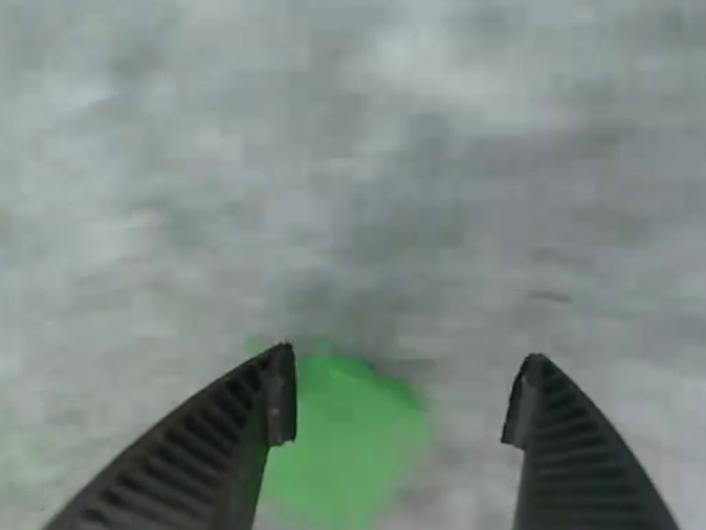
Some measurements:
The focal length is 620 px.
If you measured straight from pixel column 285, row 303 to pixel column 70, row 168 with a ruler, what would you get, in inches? about 1.9 inches
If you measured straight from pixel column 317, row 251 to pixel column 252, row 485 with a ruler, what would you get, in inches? about 1.8 inches
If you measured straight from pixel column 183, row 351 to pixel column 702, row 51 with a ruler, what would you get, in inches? about 4.5 inches
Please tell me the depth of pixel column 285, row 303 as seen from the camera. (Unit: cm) about 12.6 centimeters
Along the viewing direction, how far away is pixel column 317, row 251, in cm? about 12.2 centimeters
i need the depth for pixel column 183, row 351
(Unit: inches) about 5.0 inches
